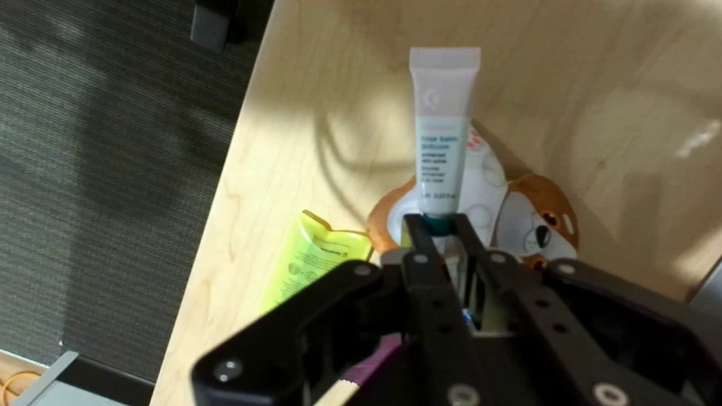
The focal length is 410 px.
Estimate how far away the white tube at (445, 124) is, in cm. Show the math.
Actual size ≈ 6.1 cm
Edges: (445, 48), (445, 215)
Size in the image = 215 − 48 = 167 px
Depth = focal length × actual size / size in the image = 410 × 6.1 / 167 = 15.0 cm
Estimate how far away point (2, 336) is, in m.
1.37
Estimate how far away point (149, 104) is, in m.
1.08
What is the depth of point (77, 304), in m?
1.32
